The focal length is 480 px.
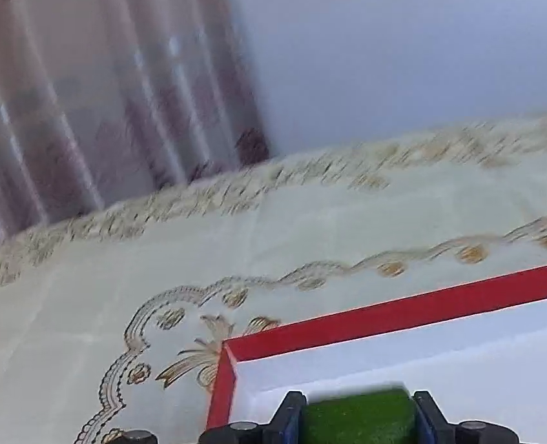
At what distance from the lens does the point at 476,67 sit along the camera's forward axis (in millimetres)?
1002

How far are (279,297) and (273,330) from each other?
8.5cm

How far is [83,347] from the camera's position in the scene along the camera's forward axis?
0.33 meters

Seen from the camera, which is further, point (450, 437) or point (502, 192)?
point (502, 192)

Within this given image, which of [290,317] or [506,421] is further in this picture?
[290,317]

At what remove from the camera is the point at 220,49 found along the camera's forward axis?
121.0 cm

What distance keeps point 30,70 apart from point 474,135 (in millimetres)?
758

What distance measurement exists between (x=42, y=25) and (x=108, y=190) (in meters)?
0.35

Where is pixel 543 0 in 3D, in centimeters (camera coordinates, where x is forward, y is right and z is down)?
(85.4, 55.2, -50.6)

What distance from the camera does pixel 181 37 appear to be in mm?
1121

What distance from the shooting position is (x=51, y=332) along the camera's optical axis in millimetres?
360

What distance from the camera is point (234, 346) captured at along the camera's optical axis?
23.0 centimetres

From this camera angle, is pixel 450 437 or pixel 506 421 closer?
pixel 450 437

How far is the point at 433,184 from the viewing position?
39.7cm

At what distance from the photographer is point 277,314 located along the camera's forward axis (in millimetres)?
296

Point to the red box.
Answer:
[491, 297]

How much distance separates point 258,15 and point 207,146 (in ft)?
1.18

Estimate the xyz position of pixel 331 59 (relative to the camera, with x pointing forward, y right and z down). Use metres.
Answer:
(1.142, 0.130, -0.404)
